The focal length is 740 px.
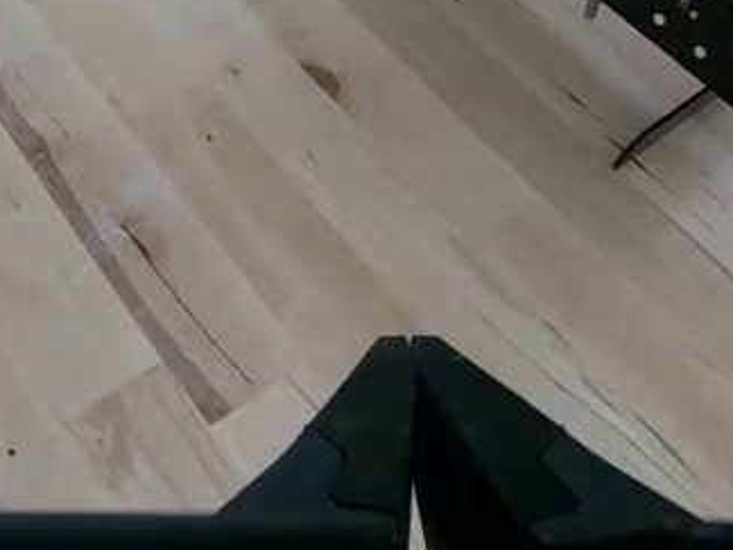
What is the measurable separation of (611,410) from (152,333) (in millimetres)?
176

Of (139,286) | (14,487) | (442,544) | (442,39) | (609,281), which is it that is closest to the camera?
(442,544)

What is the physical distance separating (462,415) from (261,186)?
0.800 feet

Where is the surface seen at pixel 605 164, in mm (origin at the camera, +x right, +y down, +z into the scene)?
(112, -52, 344)

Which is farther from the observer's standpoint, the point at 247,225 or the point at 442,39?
the point at 442,39

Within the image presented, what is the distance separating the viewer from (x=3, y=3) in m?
0.341

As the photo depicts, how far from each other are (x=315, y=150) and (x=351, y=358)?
100 millimetres

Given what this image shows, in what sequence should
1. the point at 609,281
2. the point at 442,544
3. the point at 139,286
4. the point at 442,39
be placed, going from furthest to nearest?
the point at 442,39 > the point at 609,281 > the point at 139,286 > the point at 442,544

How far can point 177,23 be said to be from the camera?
0.349 metres

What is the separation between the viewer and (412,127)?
1.110 feet

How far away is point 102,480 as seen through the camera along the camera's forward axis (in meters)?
0.245

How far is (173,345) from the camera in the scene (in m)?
0.271

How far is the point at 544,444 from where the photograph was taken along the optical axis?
0.072 metres

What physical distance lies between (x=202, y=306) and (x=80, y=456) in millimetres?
68

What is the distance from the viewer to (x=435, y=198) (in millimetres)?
321

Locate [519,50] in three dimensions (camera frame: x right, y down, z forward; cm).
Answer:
(7.8, -11.6, 37.3)

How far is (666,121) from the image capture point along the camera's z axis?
0.345 m

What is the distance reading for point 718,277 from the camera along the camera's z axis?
32.2 cm

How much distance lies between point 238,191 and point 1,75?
0.408ft

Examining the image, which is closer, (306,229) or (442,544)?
(442,544)

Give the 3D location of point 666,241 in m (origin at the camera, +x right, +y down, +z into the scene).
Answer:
(0.132, -0.015, 0.328)

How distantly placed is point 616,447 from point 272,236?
0.508ft

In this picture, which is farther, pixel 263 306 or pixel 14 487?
pixel 263 306
